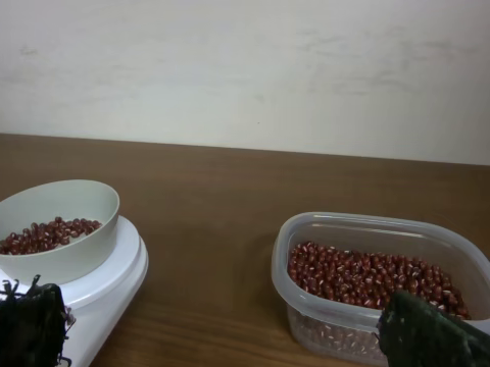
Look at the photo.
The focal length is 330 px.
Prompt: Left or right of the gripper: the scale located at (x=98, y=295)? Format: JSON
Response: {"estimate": "left"}

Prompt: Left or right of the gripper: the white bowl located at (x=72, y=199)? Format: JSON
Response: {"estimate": "left"}

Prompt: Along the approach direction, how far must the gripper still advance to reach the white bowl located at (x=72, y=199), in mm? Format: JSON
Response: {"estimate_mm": 237}

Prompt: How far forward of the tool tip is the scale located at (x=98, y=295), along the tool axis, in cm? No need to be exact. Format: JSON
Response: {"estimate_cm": 14}

